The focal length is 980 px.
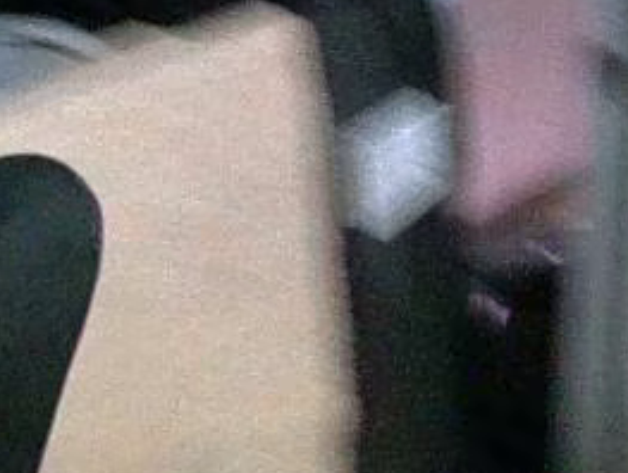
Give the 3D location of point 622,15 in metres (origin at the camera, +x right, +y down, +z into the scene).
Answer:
(0.156, -0.111, 0.478)

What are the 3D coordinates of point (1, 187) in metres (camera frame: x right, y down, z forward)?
(-0.029, -0.004, 0.090)

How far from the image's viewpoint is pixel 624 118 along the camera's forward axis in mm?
503

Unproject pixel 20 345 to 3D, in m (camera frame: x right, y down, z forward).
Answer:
(-0.026, 0.010, 0.086)

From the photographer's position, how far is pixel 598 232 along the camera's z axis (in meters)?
0.55

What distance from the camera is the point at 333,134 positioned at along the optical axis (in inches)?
16.65

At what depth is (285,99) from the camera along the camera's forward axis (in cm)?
39.9

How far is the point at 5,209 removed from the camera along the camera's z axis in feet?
0.28

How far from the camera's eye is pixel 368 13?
16.96 inches

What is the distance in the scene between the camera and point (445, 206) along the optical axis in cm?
49.9

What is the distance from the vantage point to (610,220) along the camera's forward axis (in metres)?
0.54

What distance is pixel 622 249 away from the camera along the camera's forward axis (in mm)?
542
